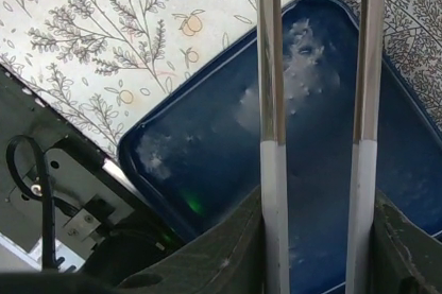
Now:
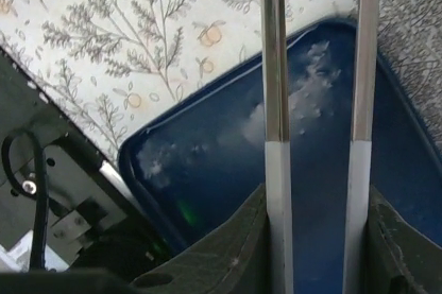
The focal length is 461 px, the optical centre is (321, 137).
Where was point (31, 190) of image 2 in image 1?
[39, 193]
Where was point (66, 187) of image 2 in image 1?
[72, 187]
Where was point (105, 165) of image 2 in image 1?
[107, 162]
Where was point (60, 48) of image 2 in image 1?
[48, 52]
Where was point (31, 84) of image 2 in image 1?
[26, 90]
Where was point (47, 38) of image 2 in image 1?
[34, 44]
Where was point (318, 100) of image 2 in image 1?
[304, 78]
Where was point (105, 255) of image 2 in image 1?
[117, 249]
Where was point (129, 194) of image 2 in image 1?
[133, 189]
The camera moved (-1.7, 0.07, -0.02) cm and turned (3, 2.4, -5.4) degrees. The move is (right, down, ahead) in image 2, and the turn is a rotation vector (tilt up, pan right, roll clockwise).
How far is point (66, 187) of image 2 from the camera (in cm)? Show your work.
Same point in image 1: (72, 187)
Lens distortion: small
Without the rotation = (72, 187) rotated by (-3, -2.4, 5.4) degrees = (40, 188)
Parallax in x = 40 - 66 = -26 px
Pixels from centre = 40 - 321 = -281 px
Depth = (focal length * move right - pixels from centre * move ahead) / parallax = (461 * (-1.7) - (-281) * (-0.02)) / (-26) = (-783.7 - 5.62) / (-26) = -789.32 / (-26) = 30.4 cm
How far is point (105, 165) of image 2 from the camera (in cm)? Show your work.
Same point in image 1: (107, 162)
Lens distortion: small
Without the rotation = (107, 162) rotated by (-3, -2.4, 5.4) degrees = (80, 165)
Parallax in x = 80 - 105 = -25 px
Pixels from centre = 80 - 321 = -241 px
Depth = (focal length * move right - pixels from centre * move ahead) / parallax = (461 * (-1.7) - (-241) * (-0.02)) / (-25) = (-783.7 - 4.82) / (-25) = -788.52 / (-25) = 31.5 cm
